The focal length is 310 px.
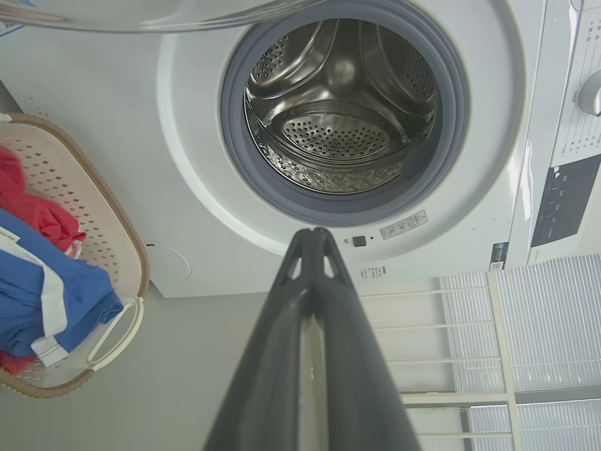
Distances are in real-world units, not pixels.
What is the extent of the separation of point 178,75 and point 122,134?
0.13 m

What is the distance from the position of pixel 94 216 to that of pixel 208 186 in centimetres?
17.1

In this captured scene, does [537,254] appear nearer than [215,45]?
No

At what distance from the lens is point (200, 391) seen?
0.85 metres

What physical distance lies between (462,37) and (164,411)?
0.90 meters

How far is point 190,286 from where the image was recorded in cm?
68.3

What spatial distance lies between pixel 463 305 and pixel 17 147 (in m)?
2.12

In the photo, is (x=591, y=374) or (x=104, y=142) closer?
(x=104, y=142)

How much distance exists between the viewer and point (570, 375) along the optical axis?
168.4cm

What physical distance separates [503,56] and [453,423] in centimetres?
224.3

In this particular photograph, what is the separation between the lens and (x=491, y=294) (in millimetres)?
1805

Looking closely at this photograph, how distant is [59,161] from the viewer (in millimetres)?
429

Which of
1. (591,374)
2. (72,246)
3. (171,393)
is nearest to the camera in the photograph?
(72,246)

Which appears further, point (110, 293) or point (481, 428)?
point (481, 428)

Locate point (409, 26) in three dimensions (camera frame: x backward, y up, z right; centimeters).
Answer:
(-34.2, 23.3, 12.6)

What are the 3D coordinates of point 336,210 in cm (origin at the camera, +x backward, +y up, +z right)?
(-53.9, 2.6, 6.2)

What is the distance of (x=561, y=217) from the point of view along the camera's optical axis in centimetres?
45.9

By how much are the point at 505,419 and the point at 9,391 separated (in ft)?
7.50

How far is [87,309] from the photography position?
437mm

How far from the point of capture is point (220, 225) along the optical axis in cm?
55.3

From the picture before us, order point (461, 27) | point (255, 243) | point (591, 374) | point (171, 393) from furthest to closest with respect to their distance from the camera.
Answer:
point (591, 374) → point (171, 393) → point (255, 243) → point (461, 27)

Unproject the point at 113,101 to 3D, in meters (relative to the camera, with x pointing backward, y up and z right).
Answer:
(-0.436, 0.172, -0.259)

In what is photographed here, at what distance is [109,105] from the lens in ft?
1.45
